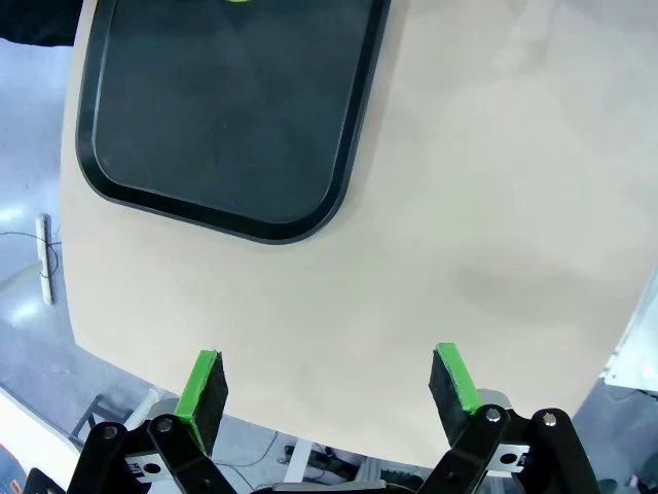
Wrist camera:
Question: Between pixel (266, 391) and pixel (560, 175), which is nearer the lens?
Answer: pixel (560, 175)

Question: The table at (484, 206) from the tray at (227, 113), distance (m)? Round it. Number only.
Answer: 0.21

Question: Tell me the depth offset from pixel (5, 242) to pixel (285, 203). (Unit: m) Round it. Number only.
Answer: -1.26

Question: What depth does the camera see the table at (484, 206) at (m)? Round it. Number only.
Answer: 0.27

